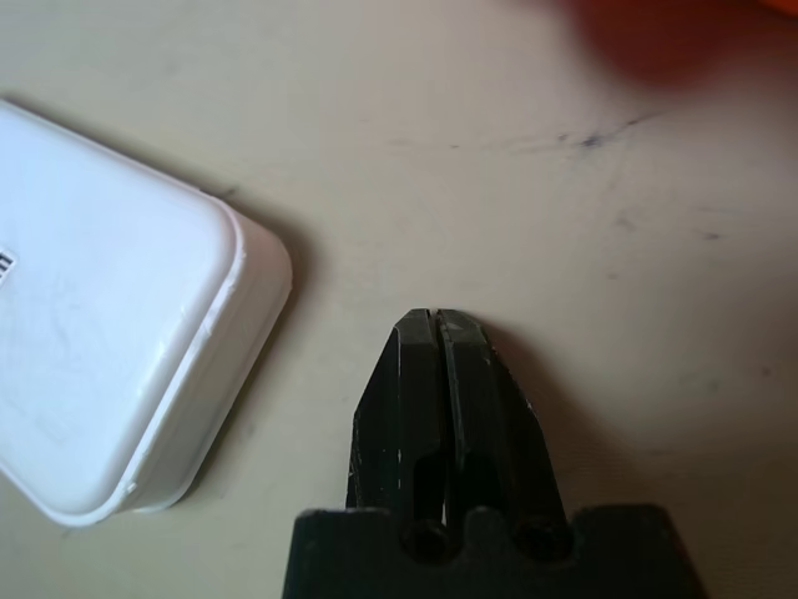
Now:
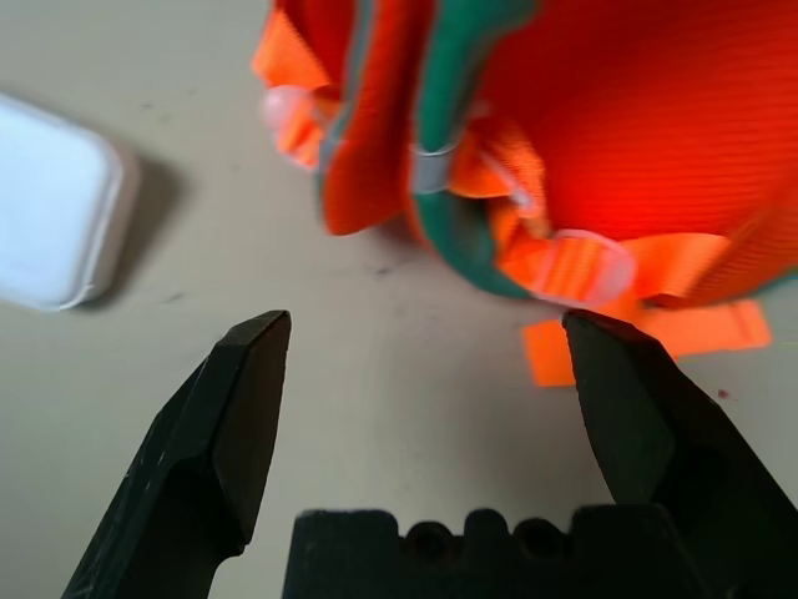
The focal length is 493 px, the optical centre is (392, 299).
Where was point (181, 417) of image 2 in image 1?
on the gripper
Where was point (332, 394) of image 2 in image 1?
hidden
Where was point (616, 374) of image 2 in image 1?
on the gripper
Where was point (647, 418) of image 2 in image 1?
on the gripper
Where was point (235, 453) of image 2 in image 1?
on the gripper
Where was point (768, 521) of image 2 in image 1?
on the gripper
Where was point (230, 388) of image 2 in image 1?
on the gripper
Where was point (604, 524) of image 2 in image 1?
on the gripper
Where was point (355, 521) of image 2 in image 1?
on the gripper
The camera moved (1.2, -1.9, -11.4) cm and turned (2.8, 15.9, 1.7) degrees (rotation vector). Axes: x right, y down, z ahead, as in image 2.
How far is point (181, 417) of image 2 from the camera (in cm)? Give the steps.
In image 1: it moves with the camera, so can't triangulate
Estimated depth ~ 8.5 cm
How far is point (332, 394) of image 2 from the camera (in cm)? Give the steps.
In image 1: hidden, so can't triangulate
Estimated depth ~ 23.3 cm
